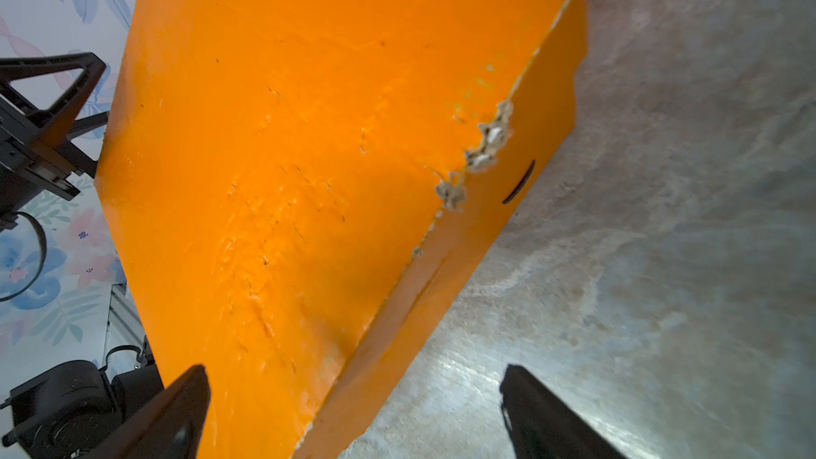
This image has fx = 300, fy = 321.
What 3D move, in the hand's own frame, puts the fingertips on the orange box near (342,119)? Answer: 0.4 in to the left; 2.5 in up; 2.2 in forward
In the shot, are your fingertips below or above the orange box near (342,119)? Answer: Below
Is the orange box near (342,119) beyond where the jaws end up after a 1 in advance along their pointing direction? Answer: Yep
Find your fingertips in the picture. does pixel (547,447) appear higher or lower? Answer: Lower
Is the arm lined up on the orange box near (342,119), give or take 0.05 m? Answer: Nope
